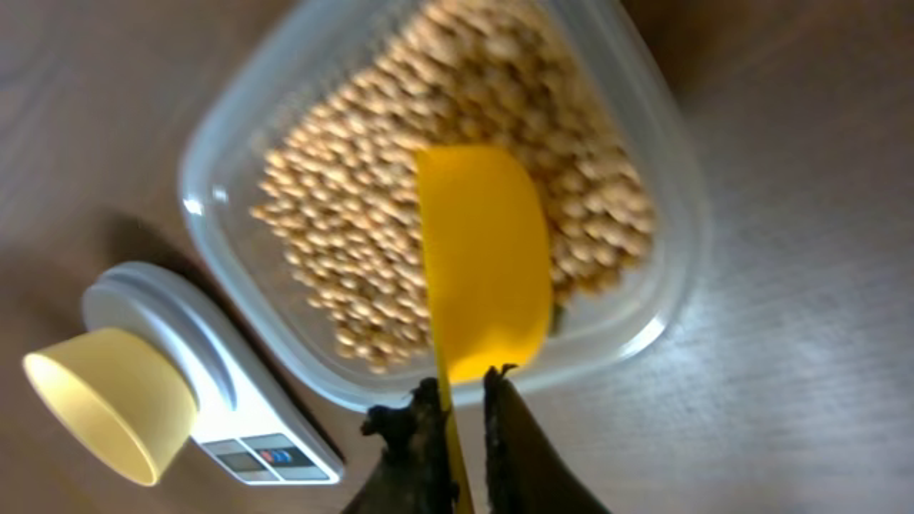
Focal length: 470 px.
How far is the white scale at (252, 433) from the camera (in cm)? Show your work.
Physical size ~ 21.9 cm
Edge pixels: (108, 272), (313, 485)
Size in pixels = sqrt((313 - 108)**2 + (485 - 272)**2) = 296 px
Distance = focal length * physical size / size in pixels = 470 * 21.9 / 296 = 34.8 cm
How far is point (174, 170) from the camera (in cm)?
28.0
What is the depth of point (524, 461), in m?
0.063
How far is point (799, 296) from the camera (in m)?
0.161
